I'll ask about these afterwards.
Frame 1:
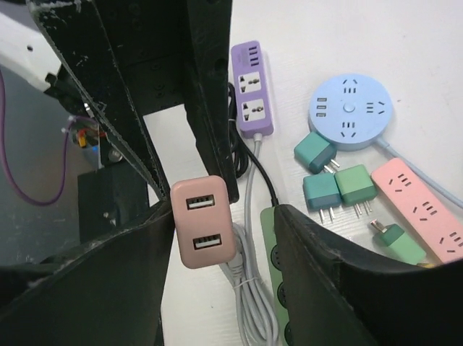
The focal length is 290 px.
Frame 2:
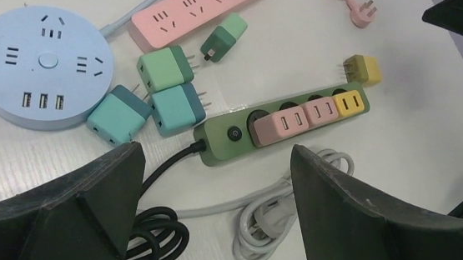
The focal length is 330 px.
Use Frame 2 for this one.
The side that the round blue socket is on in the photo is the left.
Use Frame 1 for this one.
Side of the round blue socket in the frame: right.
